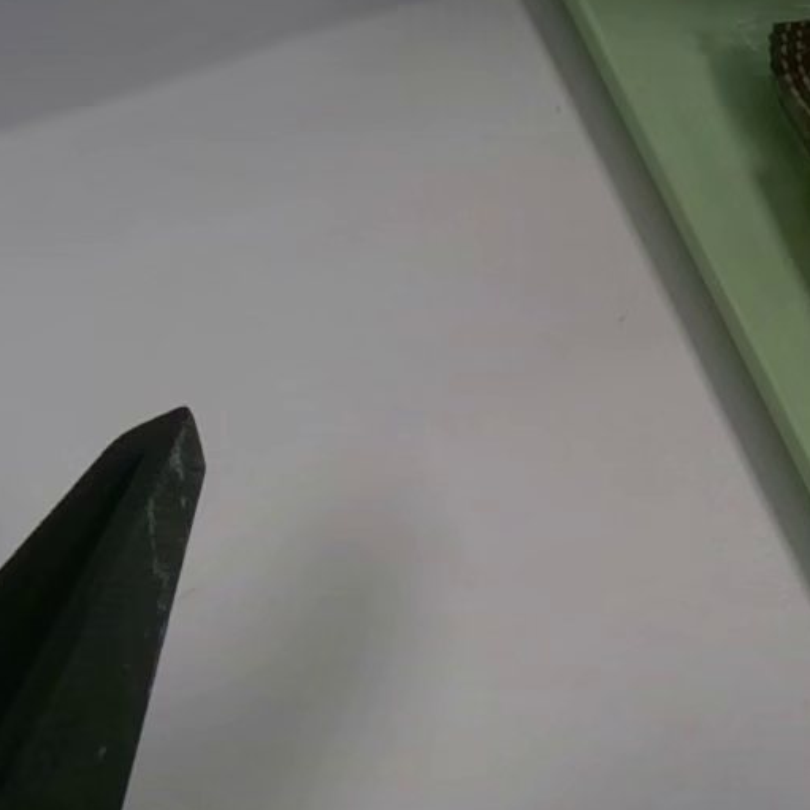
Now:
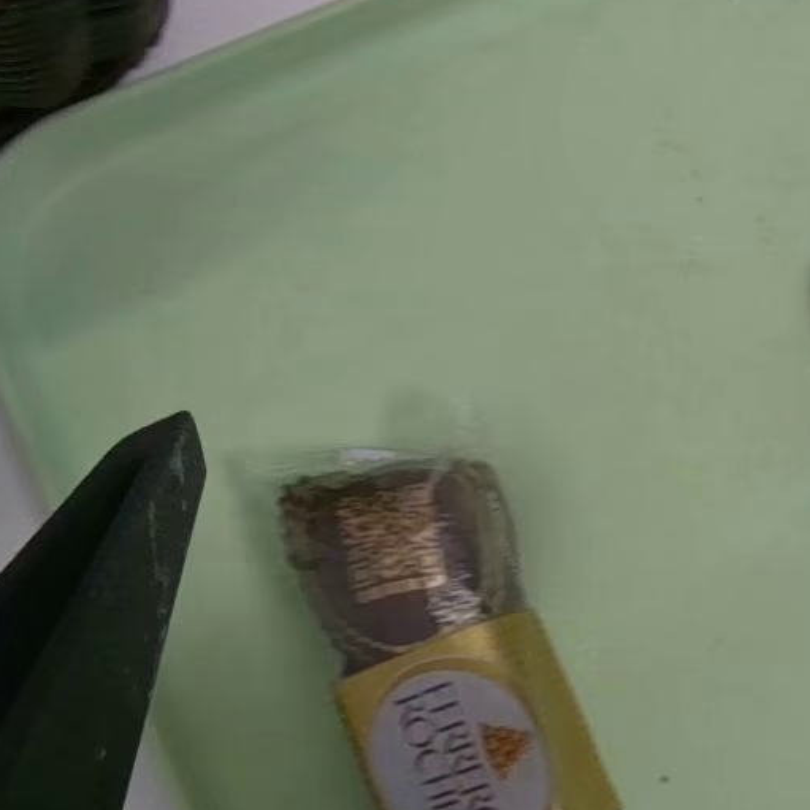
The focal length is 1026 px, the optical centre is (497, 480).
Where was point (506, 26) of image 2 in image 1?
out of view
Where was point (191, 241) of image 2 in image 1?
out of view
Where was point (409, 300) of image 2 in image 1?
out of view
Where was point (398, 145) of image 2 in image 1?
out of view
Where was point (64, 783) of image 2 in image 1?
on the gripper
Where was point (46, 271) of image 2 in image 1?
out of view
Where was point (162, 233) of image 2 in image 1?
out of view
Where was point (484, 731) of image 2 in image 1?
out of view
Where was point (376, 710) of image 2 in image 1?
out of view
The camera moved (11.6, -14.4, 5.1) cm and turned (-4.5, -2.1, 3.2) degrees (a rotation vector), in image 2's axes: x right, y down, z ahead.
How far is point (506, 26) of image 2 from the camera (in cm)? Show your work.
Same point in image 1: out of view, so can't triangulate
Depth by eye ≈ 23.9 cm
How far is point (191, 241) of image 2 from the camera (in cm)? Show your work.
Same point in image 1: out of view, so can't triangulate
Depth by eye ≈ 22.6 cm
